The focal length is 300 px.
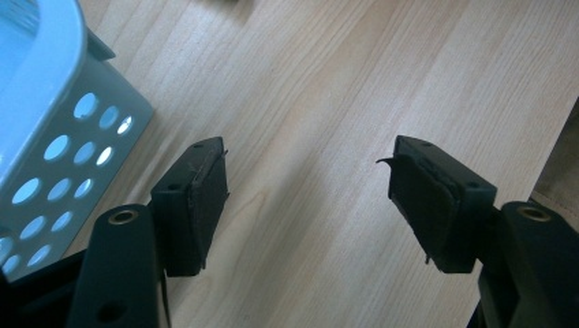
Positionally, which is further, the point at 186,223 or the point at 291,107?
the point at 291,107

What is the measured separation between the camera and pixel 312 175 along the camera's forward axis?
0.15m

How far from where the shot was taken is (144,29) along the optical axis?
0.486 feet

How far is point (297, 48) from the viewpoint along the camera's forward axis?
155 mm

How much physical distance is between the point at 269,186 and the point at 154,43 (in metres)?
0.09

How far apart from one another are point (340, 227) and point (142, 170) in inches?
3.98

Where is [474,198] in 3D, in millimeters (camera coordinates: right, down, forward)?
(45, 8, 72)

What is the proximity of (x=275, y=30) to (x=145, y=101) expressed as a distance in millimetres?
74

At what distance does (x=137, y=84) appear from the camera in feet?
0.48

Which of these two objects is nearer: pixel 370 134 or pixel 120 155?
pixel 120 155

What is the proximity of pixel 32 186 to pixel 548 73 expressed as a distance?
245mm

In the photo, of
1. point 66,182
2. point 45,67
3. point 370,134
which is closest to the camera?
point 45,67

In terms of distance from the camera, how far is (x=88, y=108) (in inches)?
3.69

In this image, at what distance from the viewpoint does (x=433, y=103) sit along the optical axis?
0.16m

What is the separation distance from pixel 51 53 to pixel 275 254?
0.12m

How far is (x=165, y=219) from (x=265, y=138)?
0.270 feet

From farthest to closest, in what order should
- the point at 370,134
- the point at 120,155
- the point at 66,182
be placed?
the point at 370,134
the point at 120,155
the point at 66,182

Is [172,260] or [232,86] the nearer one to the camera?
[172,260]

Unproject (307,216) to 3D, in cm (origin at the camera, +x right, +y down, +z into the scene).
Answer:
(0.9, 2.6, 14.9)

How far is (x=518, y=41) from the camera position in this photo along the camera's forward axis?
0.17 m

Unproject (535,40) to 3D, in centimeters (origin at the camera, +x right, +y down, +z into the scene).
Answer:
(14.1, -7.1, 16.9)

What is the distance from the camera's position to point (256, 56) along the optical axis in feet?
0.50

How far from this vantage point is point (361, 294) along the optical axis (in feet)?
0.49
